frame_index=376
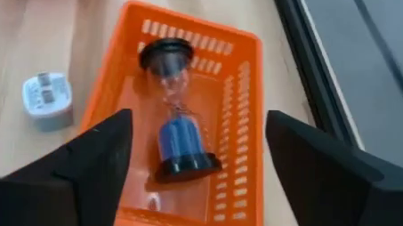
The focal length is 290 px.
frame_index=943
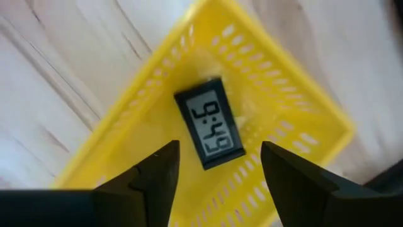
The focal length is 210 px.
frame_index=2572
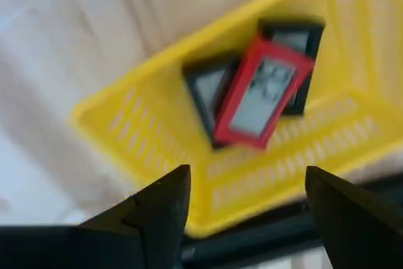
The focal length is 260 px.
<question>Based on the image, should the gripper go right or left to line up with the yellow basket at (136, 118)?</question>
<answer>left</answer>
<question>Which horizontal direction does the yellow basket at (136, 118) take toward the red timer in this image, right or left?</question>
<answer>right</answer>
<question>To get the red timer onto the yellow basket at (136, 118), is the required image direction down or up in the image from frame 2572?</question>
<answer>down</answer>
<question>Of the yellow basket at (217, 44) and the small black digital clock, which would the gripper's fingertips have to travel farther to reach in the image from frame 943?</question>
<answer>the yellow basket</answer>
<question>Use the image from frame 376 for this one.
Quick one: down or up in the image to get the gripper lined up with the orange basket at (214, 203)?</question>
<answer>down</answer>
